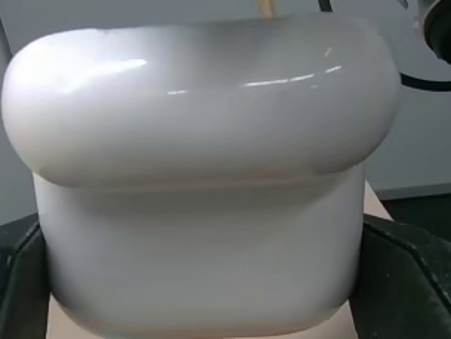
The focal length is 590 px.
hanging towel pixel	can't see any hanging towel
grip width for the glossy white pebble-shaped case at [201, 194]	46 mm
